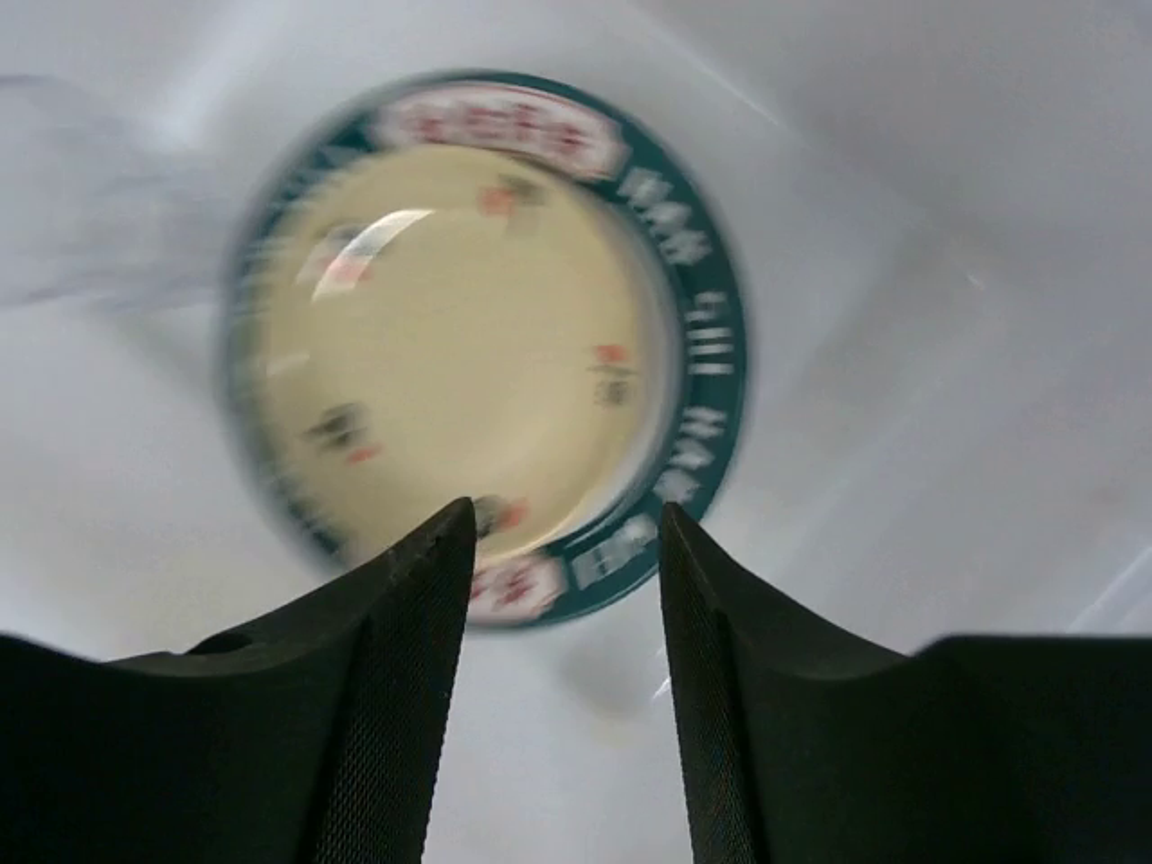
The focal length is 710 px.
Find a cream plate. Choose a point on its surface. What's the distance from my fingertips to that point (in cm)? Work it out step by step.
Where the fingertips would meet: pixel (564, 517), depth ≈ 14.9 cm
Cream plate: pixel (450, 310), depth ≈ 26.5 cm
Ahead = object depth − fingertip depth = 26.5 − 14.9 = 11.6 cm
Right of the fingertips ≈ -4.7 cm
Down from the fingertips ≈ -6.3 cm
Straight-line distance = √(ahead² + right² + down²) = √(11.6² + (-4.7)² + (-6.3)²) = 14.0 cm
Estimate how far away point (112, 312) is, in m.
0.317
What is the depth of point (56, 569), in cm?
33.2
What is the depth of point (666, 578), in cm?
13.2
